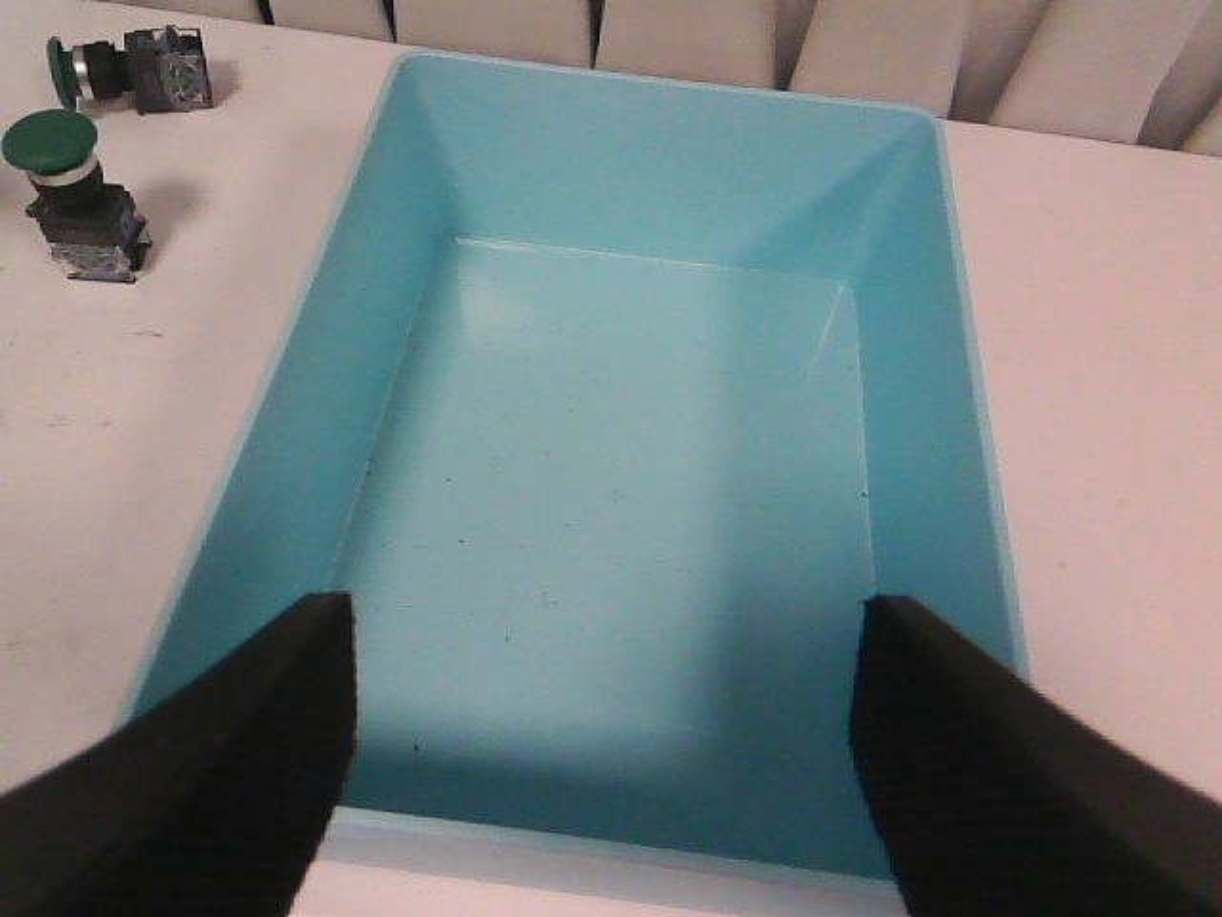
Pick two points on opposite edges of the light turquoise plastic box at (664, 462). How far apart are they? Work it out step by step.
Physical size: about 23.2 cm
Endpoints: (260, 407), (1000, 508)
Size in the image = sqrt((1000 - 260)^2 + (508 - 407)^2) = 747 px
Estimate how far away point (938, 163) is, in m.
0.387
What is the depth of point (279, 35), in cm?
58.5
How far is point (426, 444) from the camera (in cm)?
40.7
